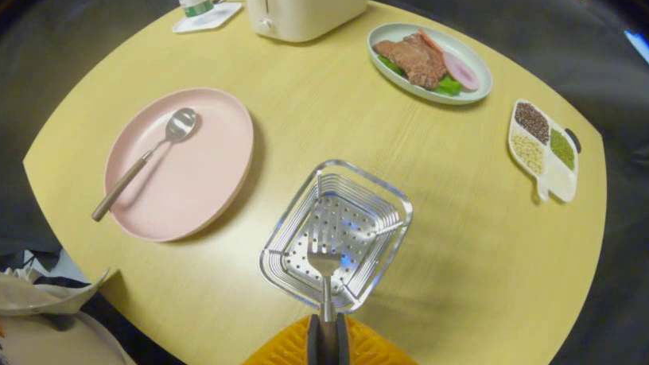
**depth of the surface at 239,196
a. 58.3cm
b. 40.5cm
c. 28.1cm
d. 19.5cm**
c.

**Check if the surface at 371,306 is closer to camera than the surface at 441,125.
a. No
b. Yes**
b.

**Under 20cm from the camera, the surface at 355,238?
a. Yes
b. No**
b.

**Estimate how far from the lens the surface at 196,344 is.
a. 48.8cm
b. 22.4cm**
b.

**What is the distance between the camera and the surface at 227,104?
a. 242.2cm
b. 59.7cm
c. 120.2cm
d. 29.6cm**
d.

**If I'm looking through this camera, how far away is the surface at 119,291?
a. 44.0cm
b. 24.6cm
c. 78.8cm**
b.

**distance the surface at 227,104 and the surface at 239,196
a. 13.4cm
b. 4.8cm
c. 22.3cm
d. 8.0cm**
a.

